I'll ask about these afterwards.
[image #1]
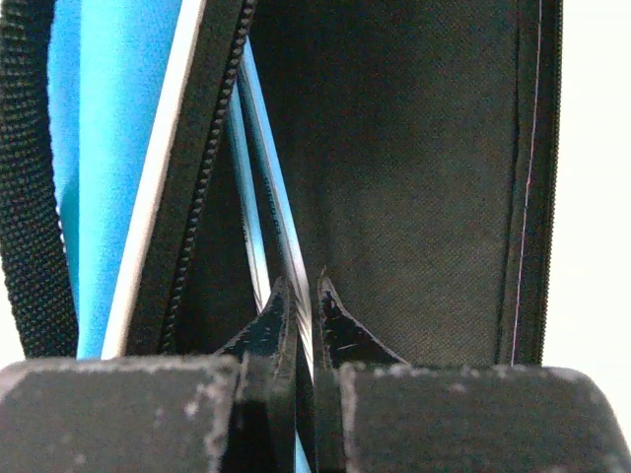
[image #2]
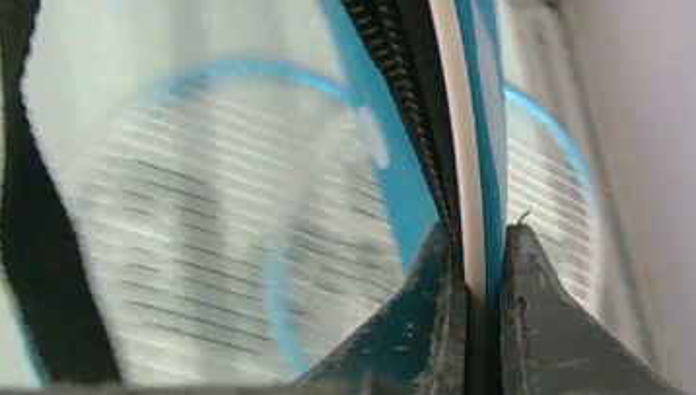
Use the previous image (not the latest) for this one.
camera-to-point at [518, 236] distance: 187 millimetres.
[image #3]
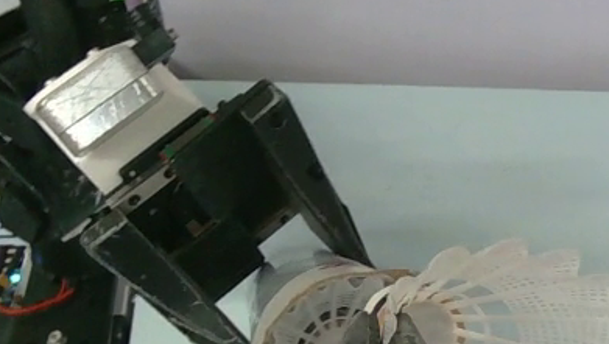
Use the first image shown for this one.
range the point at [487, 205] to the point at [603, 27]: 77 millimetres.
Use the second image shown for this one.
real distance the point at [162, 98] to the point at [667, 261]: 337 millimetres.
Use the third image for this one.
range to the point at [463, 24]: 803 millimetres.
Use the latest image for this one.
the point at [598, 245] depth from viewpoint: 641 millimetres.
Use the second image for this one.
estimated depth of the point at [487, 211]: 112 millimetres.
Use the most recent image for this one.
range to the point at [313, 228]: 337 millimetres.
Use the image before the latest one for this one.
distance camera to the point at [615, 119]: 580 millimetres.
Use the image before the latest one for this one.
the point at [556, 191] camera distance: 534 millimetres.
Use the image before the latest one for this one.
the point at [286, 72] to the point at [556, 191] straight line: 188 millimetres.
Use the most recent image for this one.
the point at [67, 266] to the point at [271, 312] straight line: 406 millimetres.
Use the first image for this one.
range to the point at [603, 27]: 153 millimetres.
